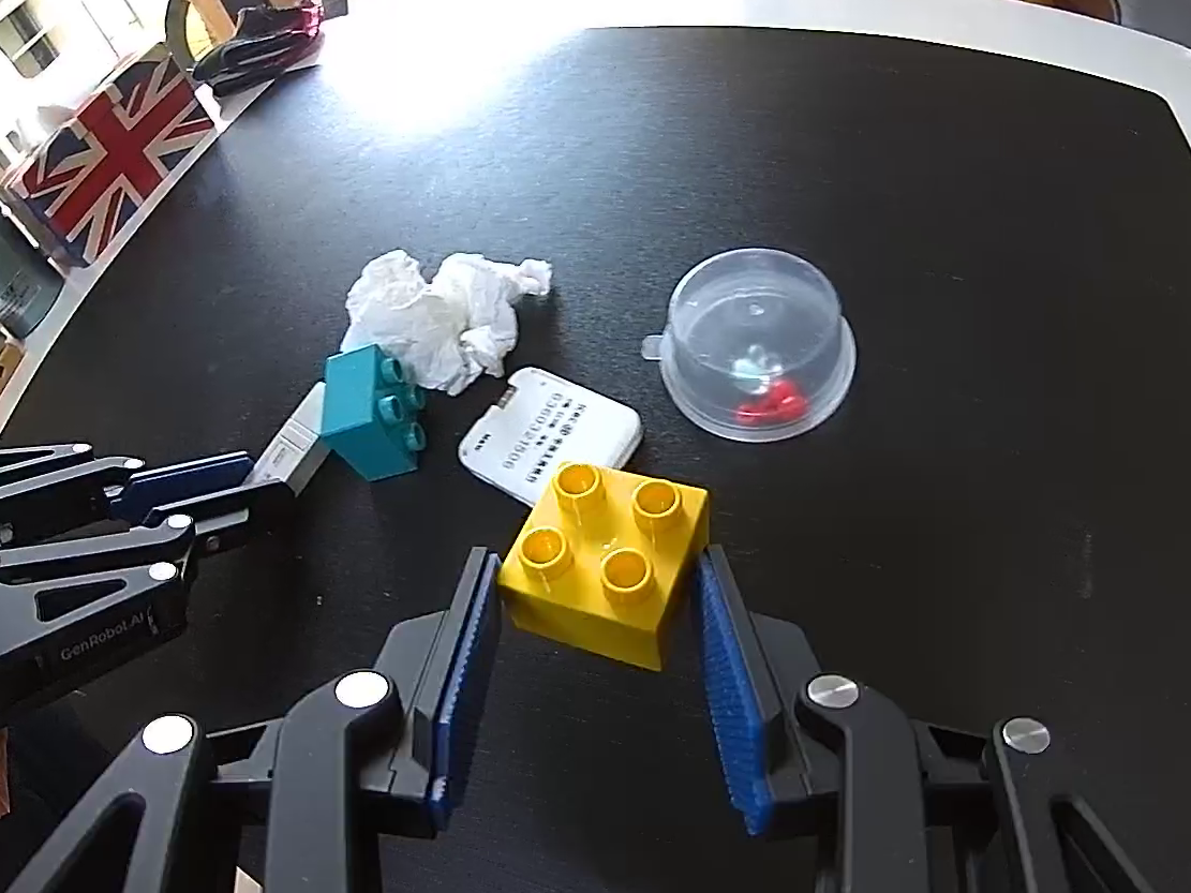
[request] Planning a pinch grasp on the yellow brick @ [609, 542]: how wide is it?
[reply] About 3.1 centimeters
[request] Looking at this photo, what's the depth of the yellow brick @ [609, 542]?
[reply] About 11.8 centimeters
